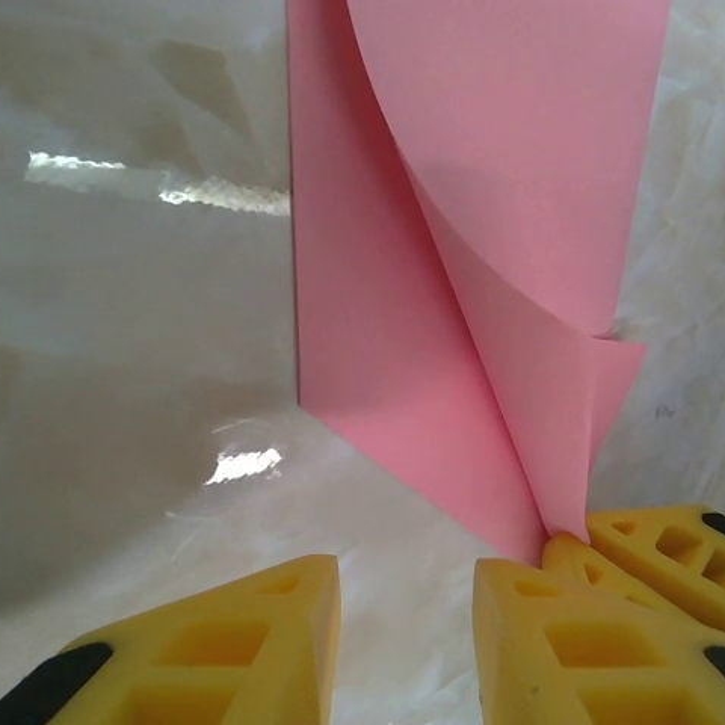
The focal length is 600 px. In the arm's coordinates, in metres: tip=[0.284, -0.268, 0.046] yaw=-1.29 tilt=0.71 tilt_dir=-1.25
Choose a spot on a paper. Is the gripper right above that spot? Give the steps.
Paper: at (467, 180)
Going straight down, the gripper lands at: (298, 488)
Gap right in the picture ≈ 0.041 m
Gap up in the picture ≈ 0.056 m
Picture right, in the arm's axes = (cos(yaw), sin(yaw)) = (cos(-1.29), sin(-1.29)) = (0.277, -0.961)
Picture up, in the arm's axes = (-sin(yaw), cos(yaw)) = (0.961, 0.277)
Move = gap right * picture right + gap up * picture up = 0.041 * (0.277, -0.961) + 0.056 * (0.961, 0.277) = (0.065, -0.024) m
New position = tip + move = (0.284, -0.268) + (0.065, -0.024) = (0.349, -0.292) m
Distance to move = sqrt(0.065^2 + (-0.024)^2) = 0.069 m
Lined up (within 0.02 m)? 0.069 >= 0.02, so no
